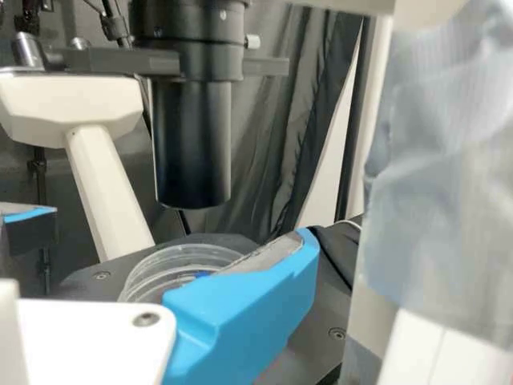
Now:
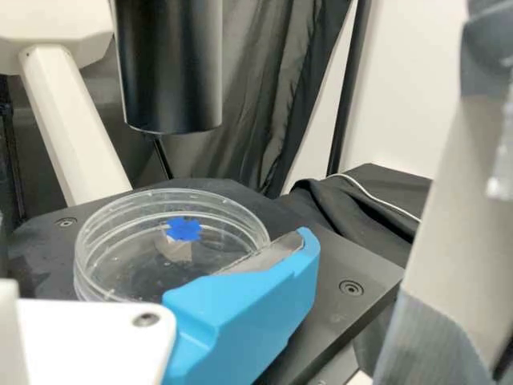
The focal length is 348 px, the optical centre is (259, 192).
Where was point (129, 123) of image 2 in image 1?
[160, 201]
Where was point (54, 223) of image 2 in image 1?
[91, 276]
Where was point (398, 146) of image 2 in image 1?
hidden
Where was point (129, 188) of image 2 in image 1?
[152, 244]
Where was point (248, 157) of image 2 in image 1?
[259, 204]
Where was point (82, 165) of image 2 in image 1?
[115, 225]
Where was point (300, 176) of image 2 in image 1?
[308, 223]
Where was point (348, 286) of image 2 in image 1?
[336, 333]
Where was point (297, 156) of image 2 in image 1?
[306, 202]
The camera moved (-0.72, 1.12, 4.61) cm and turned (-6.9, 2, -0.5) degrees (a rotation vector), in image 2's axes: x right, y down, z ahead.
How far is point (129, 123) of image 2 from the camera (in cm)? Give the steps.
Same point in image 1: (160, 201)
Lens distortion: small
Without the rotation = (160, 201) rotated by (6.9, -2, 0.5) degrees = (146, 158)
Disparity in y = 158 − 123 = 35 px
Pixels from centre = 158 − 192 = -34 px
Depth = (focal length × move down − pixels from centre × move ahead) / disparity = (348 × 1.12 − (-34) × 4.61) / 35 = (389.76 − (-156.74)) / 35 = 546.5 / 35 = 15.6 cm
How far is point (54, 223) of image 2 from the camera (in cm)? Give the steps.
Same point in image 1: (91, 276)
Lens distortion: small
Without the rotation = (91, 276) rotated by (6.9, -2, 0.5) degrees = (79, 232)
Disparity in x = 79 − 54 = 25 px
Pixels from centre = 79 − 259 = -180 px
Depth = (focal length × move right − pixels from centre × move ahead) / disparity = (348 × (-0.72) − (-180) × 4.61) / 25 = (-250.56 − (-829.8)) / 25 = 579.24 / 25 = 23.2 cm
